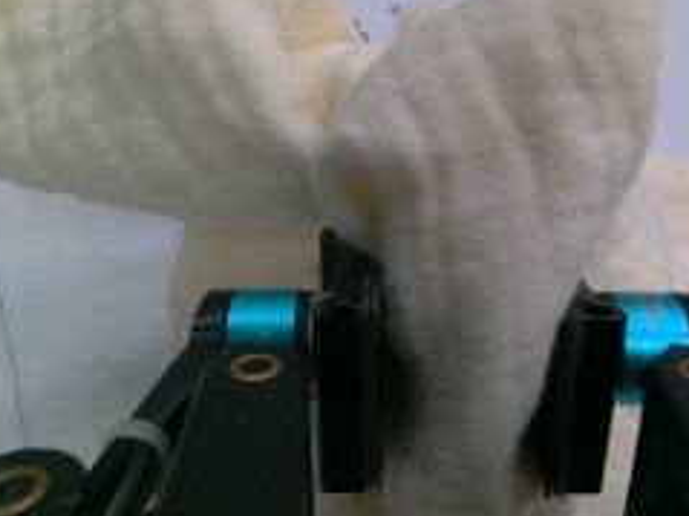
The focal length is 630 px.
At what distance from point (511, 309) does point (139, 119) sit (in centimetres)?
6.8

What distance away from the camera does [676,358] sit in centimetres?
7.3

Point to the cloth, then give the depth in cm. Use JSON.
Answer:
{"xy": [459, 226], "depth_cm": 8.0}

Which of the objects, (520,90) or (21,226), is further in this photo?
(21,226)

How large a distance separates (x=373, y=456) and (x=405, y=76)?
51 millimetres

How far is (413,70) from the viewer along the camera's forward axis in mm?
82

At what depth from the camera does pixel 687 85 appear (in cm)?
21.7

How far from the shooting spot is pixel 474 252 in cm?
7.9

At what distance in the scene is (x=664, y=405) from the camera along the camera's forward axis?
0.224ft

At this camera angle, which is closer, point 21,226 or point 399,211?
point 399,211

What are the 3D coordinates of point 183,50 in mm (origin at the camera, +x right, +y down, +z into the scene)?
(-25, -32, 97)

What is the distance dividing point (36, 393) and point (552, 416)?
0.425 feet

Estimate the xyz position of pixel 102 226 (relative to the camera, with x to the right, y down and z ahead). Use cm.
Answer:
(-6.8, -0.9, 18.1)

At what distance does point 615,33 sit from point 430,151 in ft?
0.089

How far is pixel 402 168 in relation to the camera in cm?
8.2

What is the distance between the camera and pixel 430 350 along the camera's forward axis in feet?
0.275

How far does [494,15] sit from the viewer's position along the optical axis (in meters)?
0.078

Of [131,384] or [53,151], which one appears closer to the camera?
[53,151]
